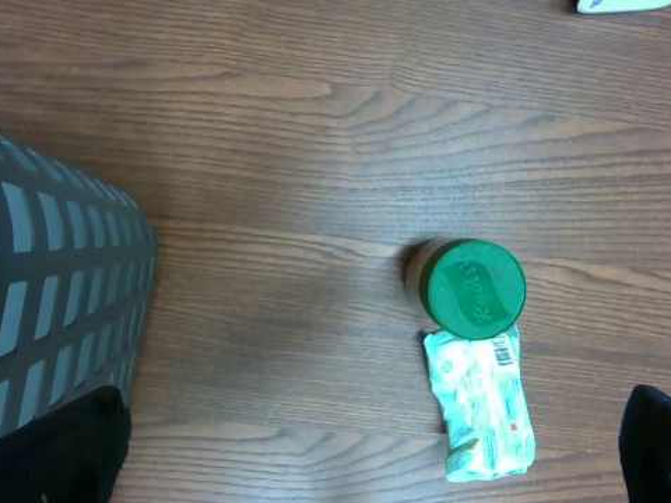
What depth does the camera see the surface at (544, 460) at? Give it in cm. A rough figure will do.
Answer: 38 cm.
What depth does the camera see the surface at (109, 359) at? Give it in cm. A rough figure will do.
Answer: 28 cm.
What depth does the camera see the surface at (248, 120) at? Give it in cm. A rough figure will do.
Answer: 37 cm.
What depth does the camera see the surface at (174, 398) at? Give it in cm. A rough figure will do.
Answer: 37 cm.
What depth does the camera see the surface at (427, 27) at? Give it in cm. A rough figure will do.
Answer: 37 cm.
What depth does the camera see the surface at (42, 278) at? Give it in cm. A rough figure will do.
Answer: 17 cm.
